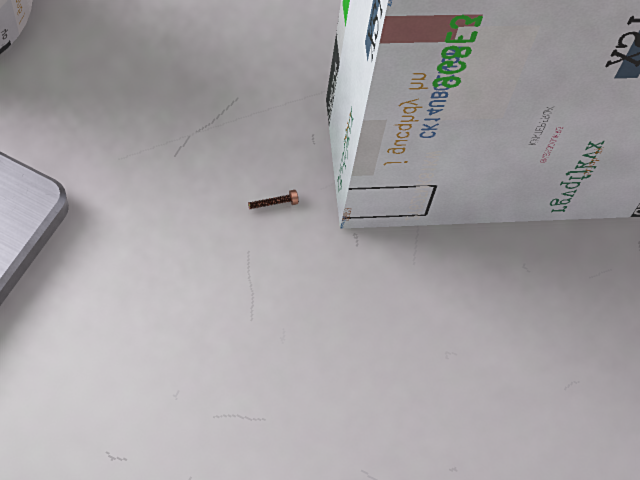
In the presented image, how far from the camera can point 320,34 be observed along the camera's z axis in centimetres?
46.6

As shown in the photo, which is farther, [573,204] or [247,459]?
[573,204]

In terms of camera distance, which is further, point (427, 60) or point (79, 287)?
point (79, 287)

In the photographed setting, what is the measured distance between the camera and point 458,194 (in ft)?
1.339

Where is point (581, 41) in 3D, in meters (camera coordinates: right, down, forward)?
(0.077, -0.058, 0.332)

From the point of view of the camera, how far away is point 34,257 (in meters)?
0.405

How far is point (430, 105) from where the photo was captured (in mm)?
355

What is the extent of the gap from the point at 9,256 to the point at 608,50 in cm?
21.2

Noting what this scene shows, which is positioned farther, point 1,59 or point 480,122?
point 1,59

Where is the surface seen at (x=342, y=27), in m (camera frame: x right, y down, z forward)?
(0.008, -0.074, 0.396)

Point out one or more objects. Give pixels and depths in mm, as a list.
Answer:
- bolt (276, 200): 424 mm

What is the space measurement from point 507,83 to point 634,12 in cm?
4.4

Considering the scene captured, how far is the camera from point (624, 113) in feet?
1.211

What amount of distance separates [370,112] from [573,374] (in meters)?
0.126

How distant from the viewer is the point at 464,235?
0.428m

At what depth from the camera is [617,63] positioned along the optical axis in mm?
343

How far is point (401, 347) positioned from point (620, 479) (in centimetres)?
8.8

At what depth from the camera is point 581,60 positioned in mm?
340
